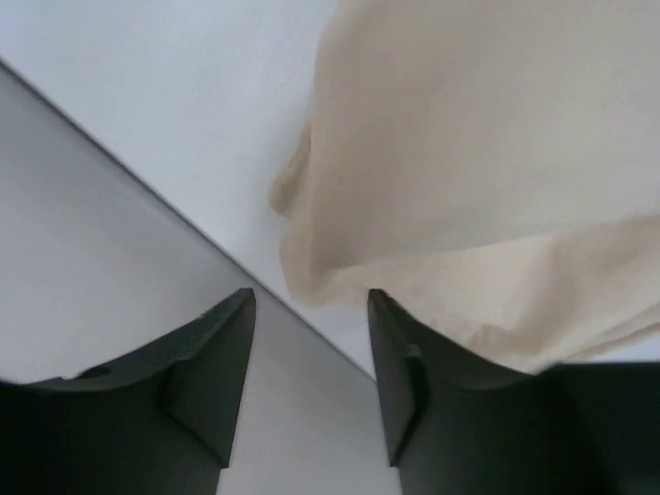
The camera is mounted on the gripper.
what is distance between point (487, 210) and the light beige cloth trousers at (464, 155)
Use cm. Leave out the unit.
3.3
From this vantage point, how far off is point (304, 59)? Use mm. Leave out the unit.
192
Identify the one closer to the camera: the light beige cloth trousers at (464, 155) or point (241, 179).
light beige cloth trousers at (464, 155)
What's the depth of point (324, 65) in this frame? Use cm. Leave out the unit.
19.0
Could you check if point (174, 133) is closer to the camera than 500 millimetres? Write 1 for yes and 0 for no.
1
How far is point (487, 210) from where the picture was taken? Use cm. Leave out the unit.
21.0
